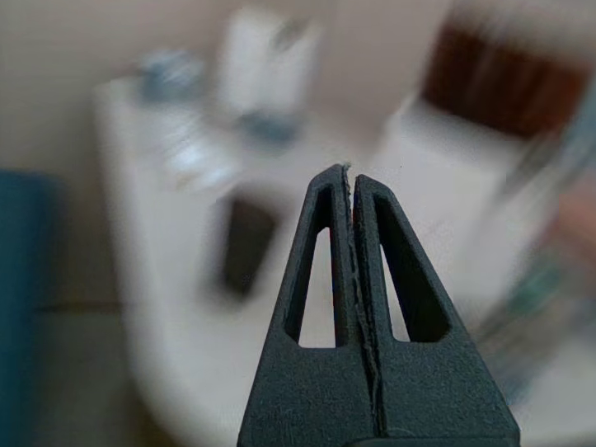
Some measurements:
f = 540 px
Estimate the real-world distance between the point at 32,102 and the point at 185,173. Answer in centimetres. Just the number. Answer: 69.5
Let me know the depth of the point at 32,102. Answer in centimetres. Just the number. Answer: 131.7
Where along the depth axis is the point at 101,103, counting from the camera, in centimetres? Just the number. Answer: 138.0
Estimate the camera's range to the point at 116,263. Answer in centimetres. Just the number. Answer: 162.9
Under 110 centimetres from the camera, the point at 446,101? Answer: yes
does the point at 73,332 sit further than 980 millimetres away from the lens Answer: yes
